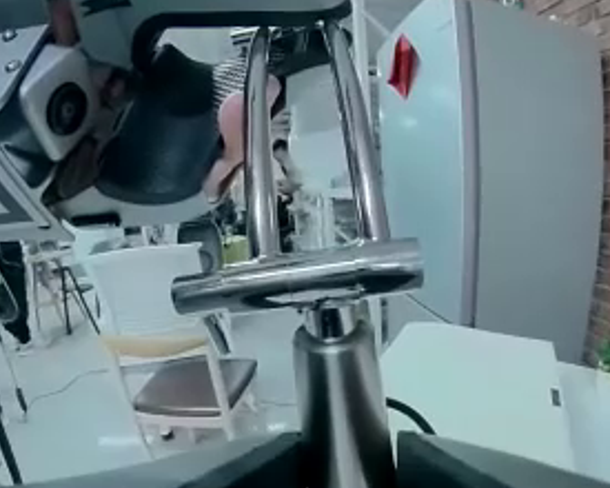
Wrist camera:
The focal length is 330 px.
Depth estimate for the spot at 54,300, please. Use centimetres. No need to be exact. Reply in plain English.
The camera is 302 centimetres from the spot at 54,300.

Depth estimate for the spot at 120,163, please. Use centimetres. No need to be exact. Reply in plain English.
The camera is 13 centimetres from the spot at 120,163.

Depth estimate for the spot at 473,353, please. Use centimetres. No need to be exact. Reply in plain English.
The camera is 43 centimetres from the spot at 473,353.

